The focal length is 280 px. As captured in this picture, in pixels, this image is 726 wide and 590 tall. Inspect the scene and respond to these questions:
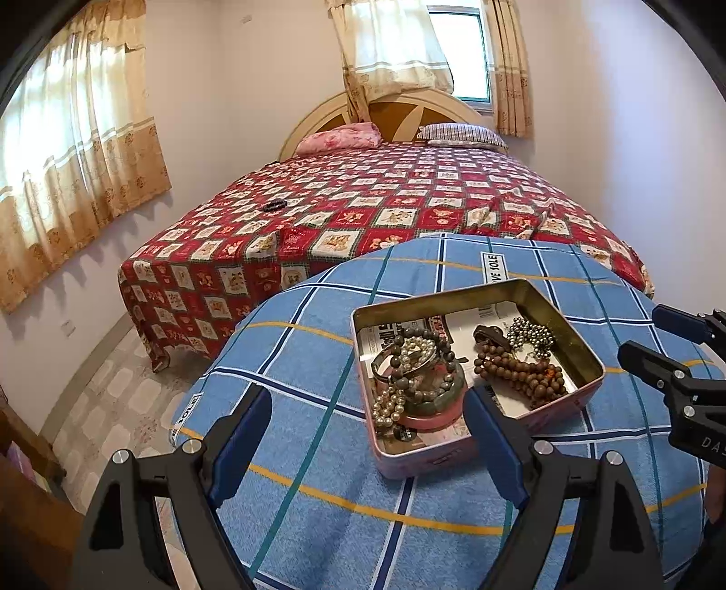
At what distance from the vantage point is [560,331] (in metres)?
0.227

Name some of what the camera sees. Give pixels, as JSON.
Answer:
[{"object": "pearl-and-dark-bead strand", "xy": [409, 359]}]

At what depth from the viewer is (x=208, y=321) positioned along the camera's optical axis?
736 mm

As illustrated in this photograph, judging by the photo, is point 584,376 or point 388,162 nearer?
point 584,376

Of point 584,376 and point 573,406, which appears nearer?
point 573,406

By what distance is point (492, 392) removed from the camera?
223mm

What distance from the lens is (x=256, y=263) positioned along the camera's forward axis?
22.43 inches

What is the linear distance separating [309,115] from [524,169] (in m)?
1.799

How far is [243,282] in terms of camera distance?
0.603m

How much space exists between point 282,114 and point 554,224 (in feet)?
8.010

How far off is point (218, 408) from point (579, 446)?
1.056 ft

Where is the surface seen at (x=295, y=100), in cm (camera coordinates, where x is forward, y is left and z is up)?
(184.8, 60.9, 184.2)

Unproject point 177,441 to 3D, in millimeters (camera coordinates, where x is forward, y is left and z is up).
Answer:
(196, 176, -120)

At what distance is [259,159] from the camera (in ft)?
7.397

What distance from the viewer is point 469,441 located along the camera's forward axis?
0.510 feet

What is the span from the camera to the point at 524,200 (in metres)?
0.611

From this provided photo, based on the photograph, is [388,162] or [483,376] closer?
[483,376]

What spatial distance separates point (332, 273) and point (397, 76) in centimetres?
214.8
